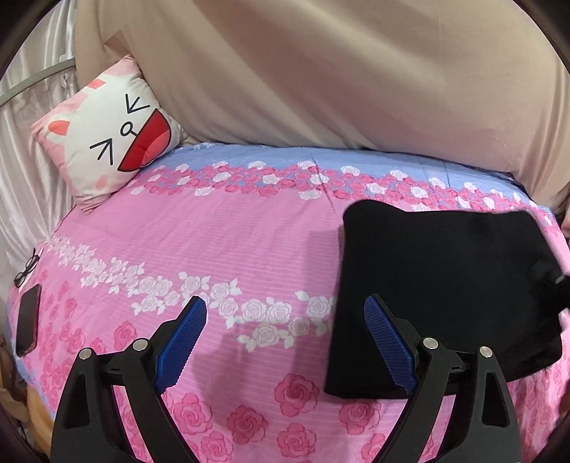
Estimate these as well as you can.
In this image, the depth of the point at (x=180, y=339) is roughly 3.2 inches.
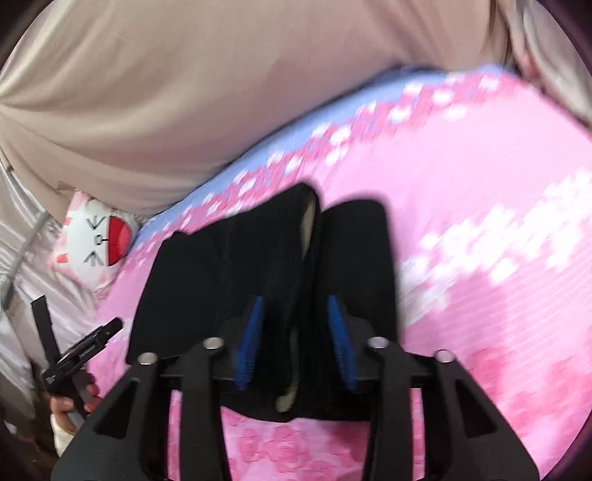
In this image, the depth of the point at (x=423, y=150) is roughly 8.4 inches.
